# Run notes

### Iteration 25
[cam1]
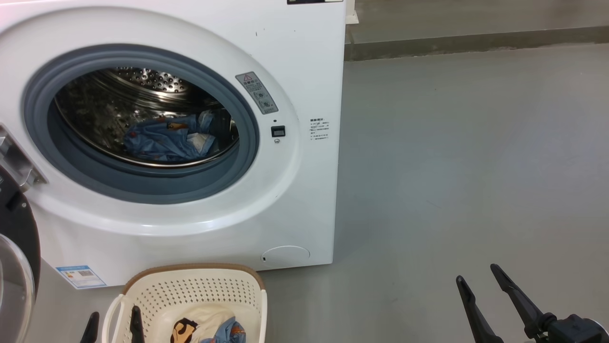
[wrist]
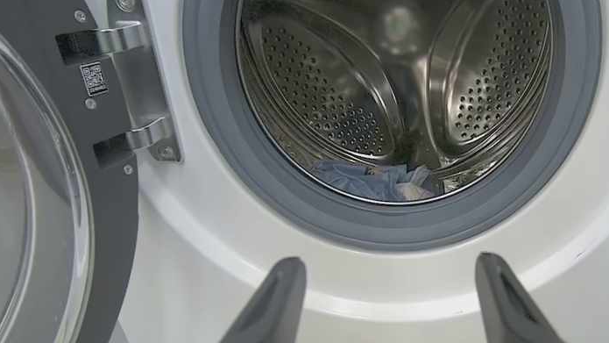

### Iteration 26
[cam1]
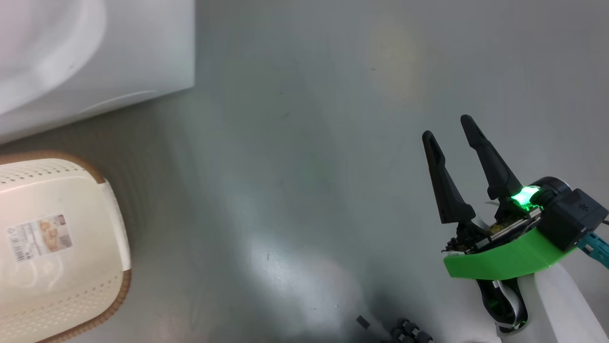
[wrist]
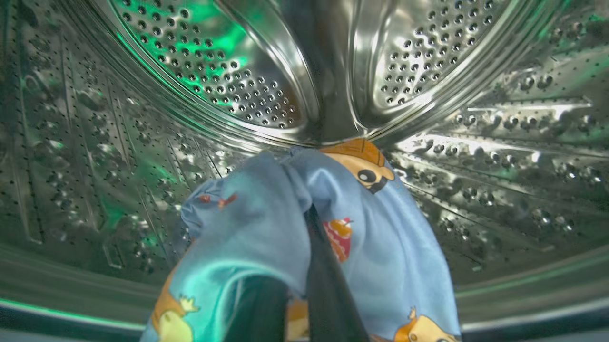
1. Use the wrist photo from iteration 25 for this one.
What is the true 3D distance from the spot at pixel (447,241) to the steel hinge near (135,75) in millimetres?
Roughly 294 mm.
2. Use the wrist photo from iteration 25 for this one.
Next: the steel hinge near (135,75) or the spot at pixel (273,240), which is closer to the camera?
The steel hinge near (135,75).
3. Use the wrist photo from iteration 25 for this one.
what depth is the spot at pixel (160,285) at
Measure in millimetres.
Roughly 451 mm.
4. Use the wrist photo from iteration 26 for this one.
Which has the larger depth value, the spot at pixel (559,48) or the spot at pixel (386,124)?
The spot at pixel (386,124).
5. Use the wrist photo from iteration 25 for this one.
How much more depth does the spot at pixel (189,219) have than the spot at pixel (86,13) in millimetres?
Roughly 117 mm.
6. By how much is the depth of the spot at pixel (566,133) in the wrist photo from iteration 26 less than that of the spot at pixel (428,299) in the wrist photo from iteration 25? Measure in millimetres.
247 mm.
